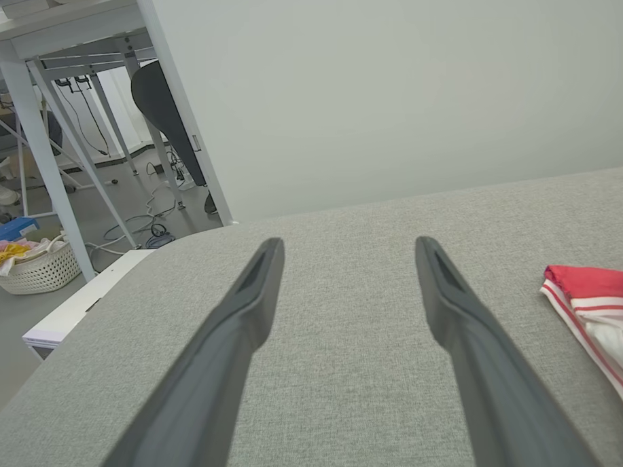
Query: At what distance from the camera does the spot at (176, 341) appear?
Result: 32.0 cm
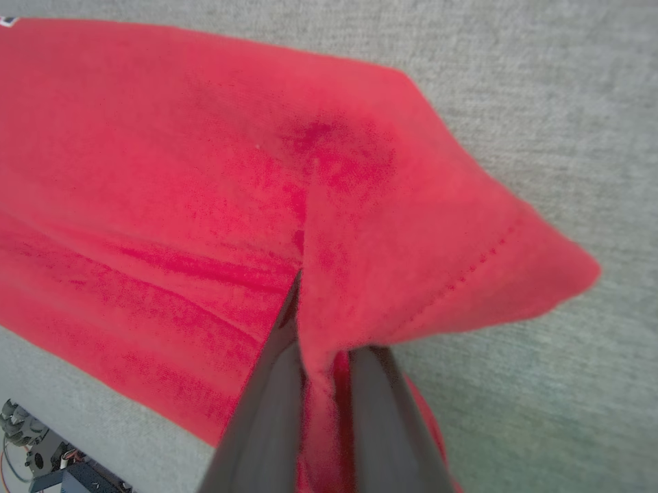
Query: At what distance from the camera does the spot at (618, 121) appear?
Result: 7.6 cm
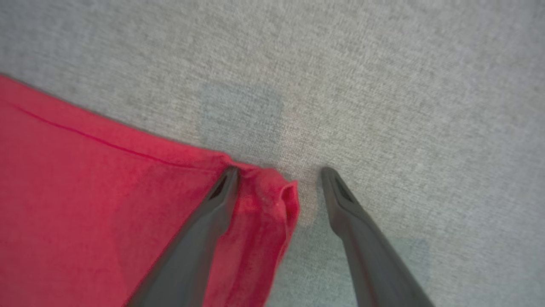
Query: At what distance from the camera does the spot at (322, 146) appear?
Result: 10.4 cm
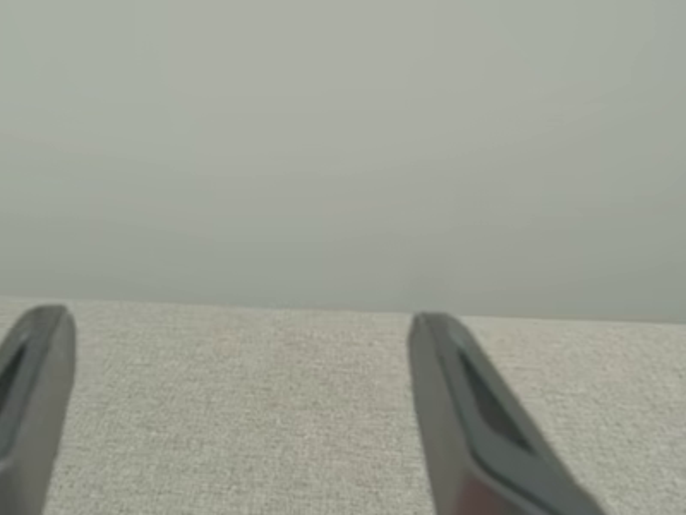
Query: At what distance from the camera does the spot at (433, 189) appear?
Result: 70.7 cm
